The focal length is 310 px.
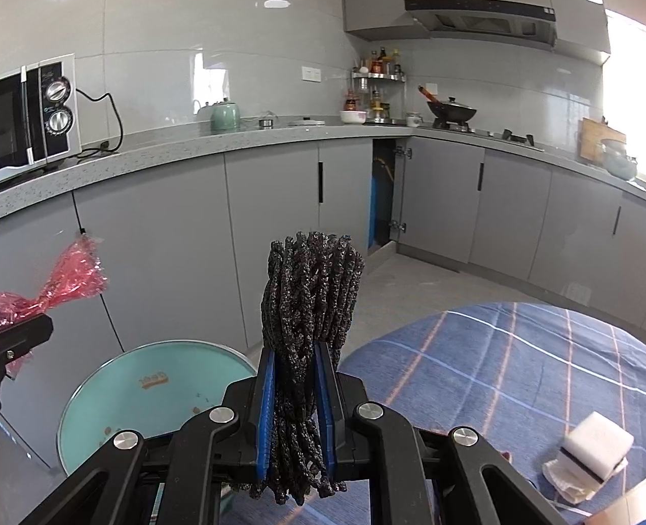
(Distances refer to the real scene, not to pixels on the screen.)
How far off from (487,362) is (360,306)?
1.14 metres

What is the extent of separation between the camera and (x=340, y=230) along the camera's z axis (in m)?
1.29

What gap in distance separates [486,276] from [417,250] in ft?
1.47

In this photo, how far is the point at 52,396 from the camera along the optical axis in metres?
0.47

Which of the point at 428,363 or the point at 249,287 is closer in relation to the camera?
the point at 428,363

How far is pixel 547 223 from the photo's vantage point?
1.30 metres

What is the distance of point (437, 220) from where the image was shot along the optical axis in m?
1.70

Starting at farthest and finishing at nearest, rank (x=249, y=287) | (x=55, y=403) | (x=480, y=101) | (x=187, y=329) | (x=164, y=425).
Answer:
1. (x=480, y=101)
2. (x=249, y=287)
3. (x=187, y=329)
4. (x=55, y=403)
5. (x=164, y=425)

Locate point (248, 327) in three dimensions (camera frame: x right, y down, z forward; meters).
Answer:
(-0.245, 0.214, 1.001)

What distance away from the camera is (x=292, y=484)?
92 mm

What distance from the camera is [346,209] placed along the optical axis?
50.33 inches

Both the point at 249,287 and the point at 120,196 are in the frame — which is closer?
the point at 120,196

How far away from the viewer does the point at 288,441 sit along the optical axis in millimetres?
99

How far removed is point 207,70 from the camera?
44.68 inches

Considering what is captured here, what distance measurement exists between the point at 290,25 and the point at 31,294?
69.24 inches

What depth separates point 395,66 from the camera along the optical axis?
1866 millimetres

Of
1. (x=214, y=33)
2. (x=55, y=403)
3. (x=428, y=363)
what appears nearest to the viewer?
(x=428, y=363)

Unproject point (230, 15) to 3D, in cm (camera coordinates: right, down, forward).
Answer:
(-39.6, -119.1, 109.9)

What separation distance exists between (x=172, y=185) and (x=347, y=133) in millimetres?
711

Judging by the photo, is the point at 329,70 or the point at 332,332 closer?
the point at 332,332

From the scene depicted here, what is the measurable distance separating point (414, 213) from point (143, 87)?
152.8cm

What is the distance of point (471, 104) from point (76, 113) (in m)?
2.15

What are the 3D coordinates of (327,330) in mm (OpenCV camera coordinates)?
(2, 26, 121)
